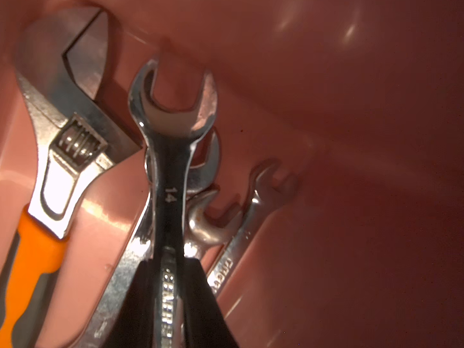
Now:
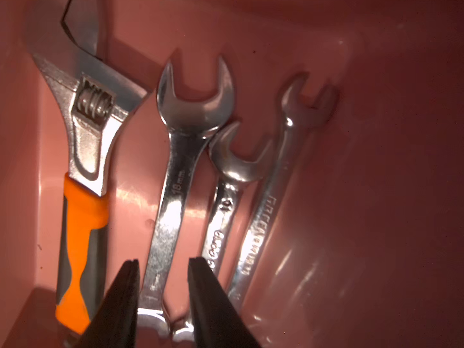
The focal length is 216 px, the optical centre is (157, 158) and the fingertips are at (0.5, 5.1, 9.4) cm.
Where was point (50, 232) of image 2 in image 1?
out of view
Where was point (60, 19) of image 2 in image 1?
[63, 51]
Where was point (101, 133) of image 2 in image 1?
[79, 174]
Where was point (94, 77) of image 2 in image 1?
[86, 120]
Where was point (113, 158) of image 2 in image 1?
[83, 197]
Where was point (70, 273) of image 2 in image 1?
[2, 318]
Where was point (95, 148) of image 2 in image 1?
[68, 188]
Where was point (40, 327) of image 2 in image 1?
out of view
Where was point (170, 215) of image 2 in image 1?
[132, 265]
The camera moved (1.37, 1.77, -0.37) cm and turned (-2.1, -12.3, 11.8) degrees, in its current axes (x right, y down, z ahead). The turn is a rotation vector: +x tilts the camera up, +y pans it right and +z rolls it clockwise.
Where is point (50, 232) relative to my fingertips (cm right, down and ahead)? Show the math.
Same point in image 1: out of view, so can't triangulate
Estimated depth ≈ 12.8 cm
Right of the camera ≈ -6.4 cm
Down from the camera ≈ 4.1 cm
Offset = (right, down, depth) - fingertips = (-6.4, 4.1, 12.8) - (0.5, 5.1, 9.4) = (-6.9, -1.0, 3.4) cm
Between the fingers? no
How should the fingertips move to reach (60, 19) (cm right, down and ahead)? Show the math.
Same point in image 1: (63, 51)
Lens distortion: small
With the camera's turn undone = (63, 51) rotated by (2.1, 12.3, -11.8) degrees = (94, 65)
Parallax in y = 65 - 19 = 46 px
Pixels from centre = 65 - 158 = -93 px
Depth = (focal length * move down - pixels from centre * move ahead) / parallax = (216 * 1.77 - (-93) * (-0.37)) / 46 = (382.32 - 34.41) / 46 = 347.91 / 46 = 7.6 cm
Right of the camera ≈ -3.4 cm
Down from the camera ≈ -4.6 cm
Offset = (right, down, depth) - fingertips = (-3.4, -4.6, 7.6) - (0.5, 5.1, 9.4) = (-3.9, -9.7, -1.8) cm
Between the fingers? no
